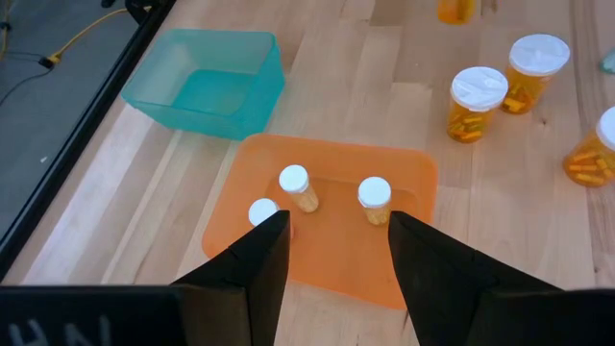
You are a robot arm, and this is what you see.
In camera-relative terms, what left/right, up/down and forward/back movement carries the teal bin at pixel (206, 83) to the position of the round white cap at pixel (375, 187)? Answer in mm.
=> right 211 mm / down 150 mm / back 208 mm
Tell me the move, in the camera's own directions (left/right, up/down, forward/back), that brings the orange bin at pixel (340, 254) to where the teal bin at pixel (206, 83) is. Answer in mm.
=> left 187 mm / up 218 mm / forward 159 mm
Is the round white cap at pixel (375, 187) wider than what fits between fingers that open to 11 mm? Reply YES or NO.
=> YES
